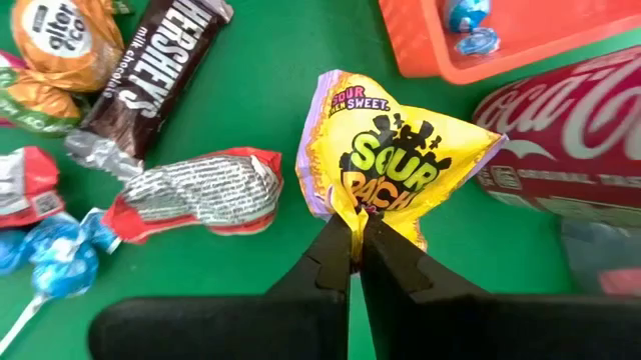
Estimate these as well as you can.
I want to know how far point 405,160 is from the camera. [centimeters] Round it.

10 cm.

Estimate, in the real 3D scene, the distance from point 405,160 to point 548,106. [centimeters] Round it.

7 cm.

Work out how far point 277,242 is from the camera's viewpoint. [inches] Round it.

6 in.

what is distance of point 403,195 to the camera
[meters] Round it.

0.10 m.

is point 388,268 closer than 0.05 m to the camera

No.

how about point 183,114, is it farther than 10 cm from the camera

Yes.

